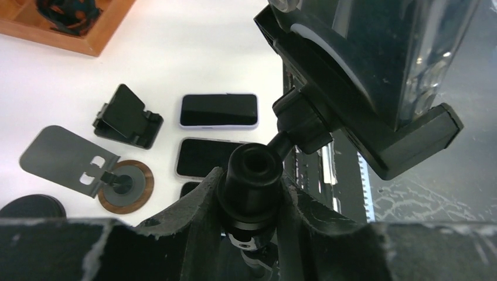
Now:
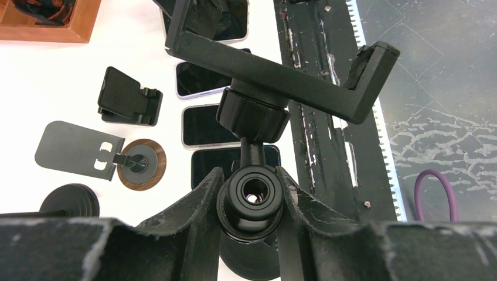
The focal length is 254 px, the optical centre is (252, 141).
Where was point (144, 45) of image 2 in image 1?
[154, 71]
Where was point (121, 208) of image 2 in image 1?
hidden
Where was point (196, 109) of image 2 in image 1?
[195, 140]
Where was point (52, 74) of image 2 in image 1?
[51, 78]
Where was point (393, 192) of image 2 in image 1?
hidden
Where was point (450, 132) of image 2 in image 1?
[425, 203]
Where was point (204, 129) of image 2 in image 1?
[200, 161]
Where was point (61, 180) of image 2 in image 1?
[29, 188]
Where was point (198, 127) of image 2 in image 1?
[194, 159]
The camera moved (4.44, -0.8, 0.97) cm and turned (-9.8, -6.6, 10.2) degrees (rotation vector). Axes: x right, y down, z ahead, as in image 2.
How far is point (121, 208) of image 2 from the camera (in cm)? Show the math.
Same point in image 1: hidden, so can't triangulate
Estimated depth ~ 44.3 cm
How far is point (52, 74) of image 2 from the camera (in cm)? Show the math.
Same point in image 1: (51, 78)
Lens distortion: small
Corrected for the turn = (51, 78) rotated by (9.8, 6.6, -10.2) degrees = (76, 71)
Shift in x = 76 - 52 = 24 px
Pixels from centre = 76 - 252 = -176 px
Depth = (focal length * move right - pixels from centre * move ahead) / shift = (254 * 4.44 - (-176) * 0.97) / 24 = (1127.76 - (-170.72)) / 24 = 1298.48 / 24 = 54.1 cm
